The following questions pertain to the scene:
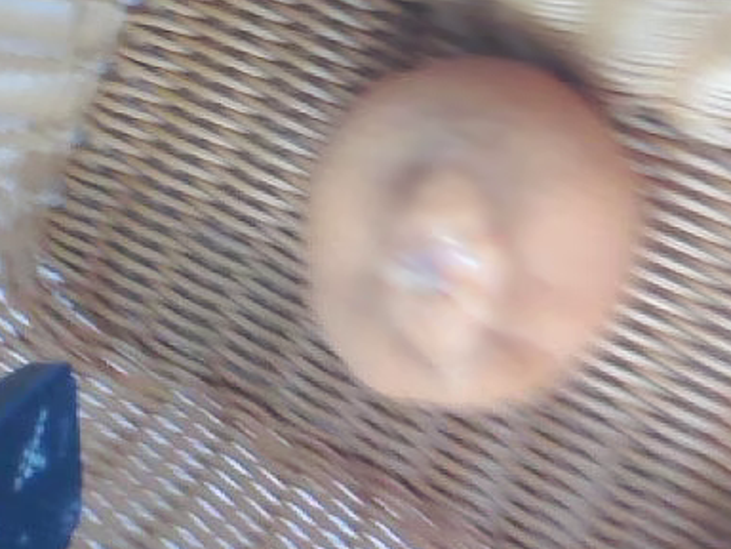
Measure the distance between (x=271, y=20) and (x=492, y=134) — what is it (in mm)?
87

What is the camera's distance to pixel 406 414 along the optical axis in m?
0.27

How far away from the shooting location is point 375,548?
0.855ft

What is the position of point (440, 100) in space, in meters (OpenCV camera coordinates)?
(0.017, -0.039, 0.214)

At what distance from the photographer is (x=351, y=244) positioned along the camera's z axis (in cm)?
21.3

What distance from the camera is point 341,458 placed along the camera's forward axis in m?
0.28

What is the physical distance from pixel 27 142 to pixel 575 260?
15.8cm

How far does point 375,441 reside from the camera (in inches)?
10.74

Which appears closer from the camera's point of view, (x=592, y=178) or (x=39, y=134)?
(x=592, y=178)

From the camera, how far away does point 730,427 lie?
24.9 cm

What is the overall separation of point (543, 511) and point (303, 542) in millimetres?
63

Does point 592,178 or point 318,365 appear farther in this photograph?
point 318,365

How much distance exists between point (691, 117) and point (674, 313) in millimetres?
51

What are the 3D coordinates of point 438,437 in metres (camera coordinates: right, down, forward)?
(0.020, 0.044, 0.268)

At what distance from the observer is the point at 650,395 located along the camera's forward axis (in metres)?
0.25

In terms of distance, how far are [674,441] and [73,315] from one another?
17.0 cm

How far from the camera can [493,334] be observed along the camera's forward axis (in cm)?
20.1

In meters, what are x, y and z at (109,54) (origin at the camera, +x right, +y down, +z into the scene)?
(-0.071, -0.062, 0.275)

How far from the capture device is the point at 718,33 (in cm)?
17.7

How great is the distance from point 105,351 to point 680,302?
159 millimetres

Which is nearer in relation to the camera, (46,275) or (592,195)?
(592,195)
